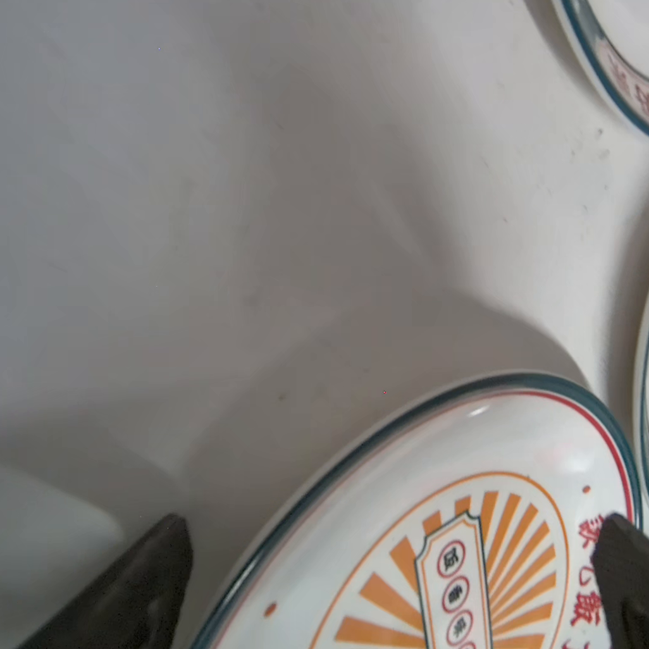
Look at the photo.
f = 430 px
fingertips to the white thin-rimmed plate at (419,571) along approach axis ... 0.7 in
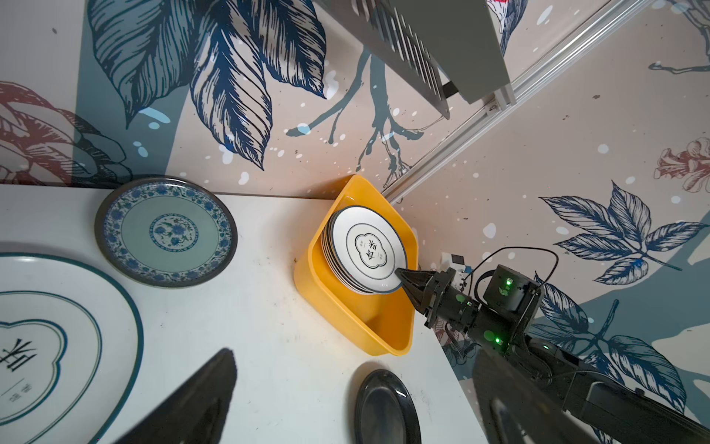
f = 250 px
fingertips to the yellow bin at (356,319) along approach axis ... 8.4 in
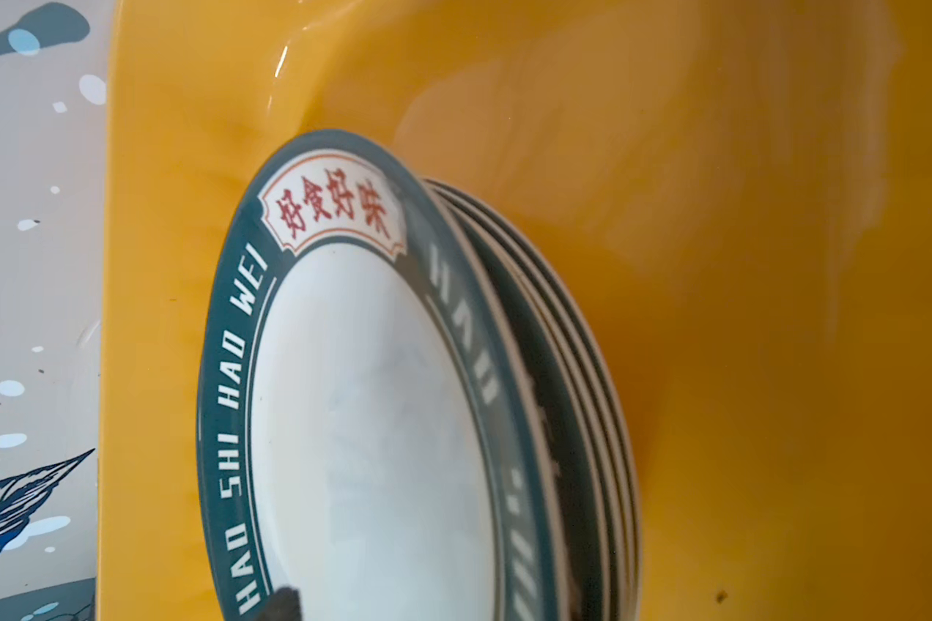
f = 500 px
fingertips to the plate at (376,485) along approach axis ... 1.8 in
